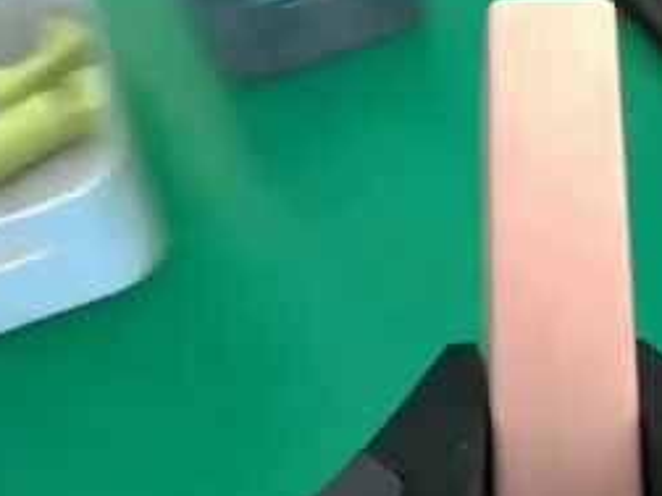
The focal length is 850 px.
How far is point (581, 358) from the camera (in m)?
0.088
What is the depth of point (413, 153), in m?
0.443
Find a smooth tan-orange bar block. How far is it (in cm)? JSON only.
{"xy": [560, 263], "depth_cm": 9.1}
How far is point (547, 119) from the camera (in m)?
0.096
